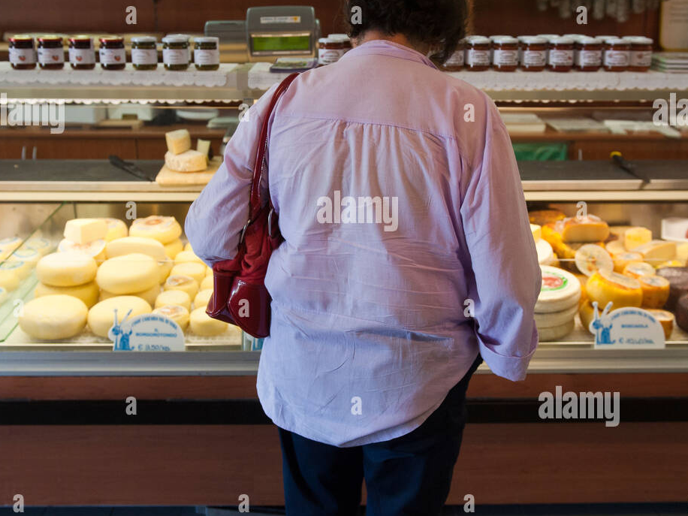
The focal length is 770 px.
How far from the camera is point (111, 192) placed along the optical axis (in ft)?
9.11

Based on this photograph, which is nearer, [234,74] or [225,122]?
[234,74]

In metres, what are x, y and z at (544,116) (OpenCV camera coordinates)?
(0.93, -0.66, 3.55)

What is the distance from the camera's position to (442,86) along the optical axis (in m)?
1.53

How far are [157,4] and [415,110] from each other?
5.02m

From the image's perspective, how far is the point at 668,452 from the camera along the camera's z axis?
2593mm

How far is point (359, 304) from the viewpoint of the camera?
161 cm

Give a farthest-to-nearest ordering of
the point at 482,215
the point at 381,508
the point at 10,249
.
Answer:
the point at 10,249 > the point at 381,508 > the point at 482,215

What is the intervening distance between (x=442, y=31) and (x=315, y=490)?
43.6 inches

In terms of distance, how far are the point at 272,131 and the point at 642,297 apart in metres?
1.53

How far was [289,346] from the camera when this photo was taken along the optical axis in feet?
5.72

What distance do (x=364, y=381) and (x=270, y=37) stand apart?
1.56 meters

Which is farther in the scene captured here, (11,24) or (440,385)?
(11,24)

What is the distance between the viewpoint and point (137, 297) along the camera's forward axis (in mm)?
2589

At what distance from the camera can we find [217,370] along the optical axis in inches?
96.7

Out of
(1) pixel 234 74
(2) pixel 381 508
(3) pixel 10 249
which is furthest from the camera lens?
(3) pixel 10 249

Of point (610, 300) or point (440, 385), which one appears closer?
point (440, 385)

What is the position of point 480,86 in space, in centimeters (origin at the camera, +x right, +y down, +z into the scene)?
(42, -52, 234)

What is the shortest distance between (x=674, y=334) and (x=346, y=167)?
5.06 ft

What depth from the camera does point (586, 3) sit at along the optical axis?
553 centimetres

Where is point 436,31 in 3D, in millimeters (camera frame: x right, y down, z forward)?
(194, -472, 1604)

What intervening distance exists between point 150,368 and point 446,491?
107 cm

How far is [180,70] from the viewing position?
7.78ft
